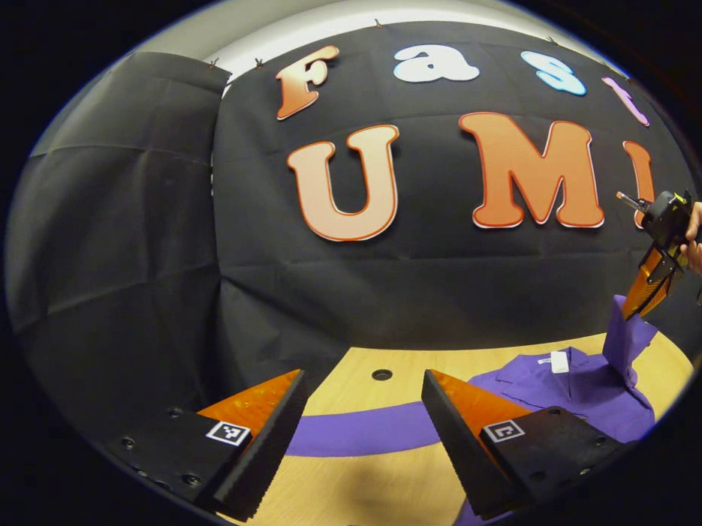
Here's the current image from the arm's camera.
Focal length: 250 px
Nearer to camera: pixel (525, 166), or pixel (207, 268)? -> pixel (525, 166)
Could you estimate how far pixel (489, 207) is from the camera (centimetres)? Number only. -> 48
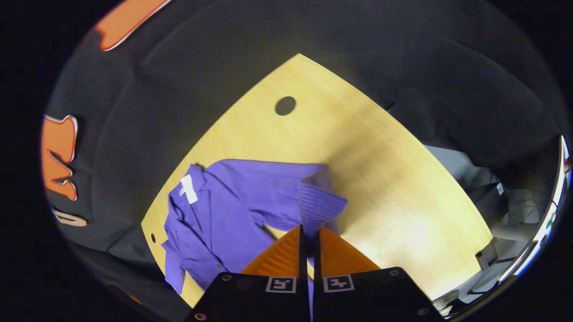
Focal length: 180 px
Nearer to camera: pixel (178, 43), or pixel (232, 206)? -> pixel (178, 43)
Could you estimate how far pixel (292, 140) is from the camera (centimetres)? Number only. -> 37
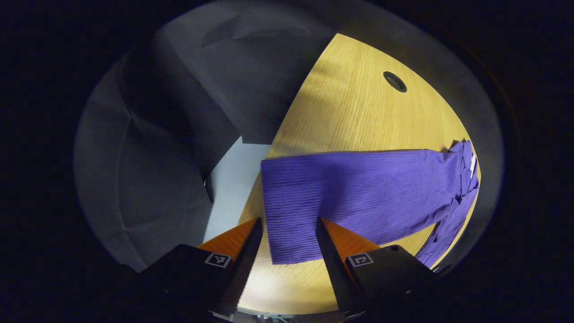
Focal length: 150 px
Nearer to camera: pixel (408, 185), or pixel (202, 151)? -> pixel (408, 185)
Could you estimate how far pixel (266, 225) is from the camera (centimetres)? Number only. -> 13
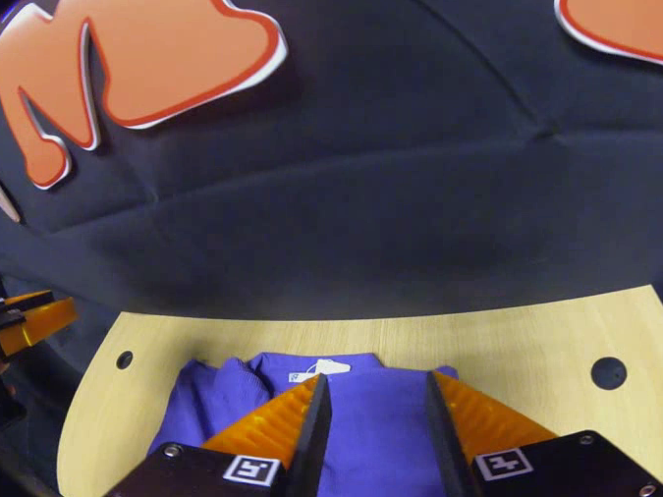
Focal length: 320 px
Nearer to camera: pixel (442, 440), or pixel (142, 316)? -> pixel (442, 440)
Could you estimate how far pixel (229, 200) is from the camera (centimetres)? Number only. -> 27
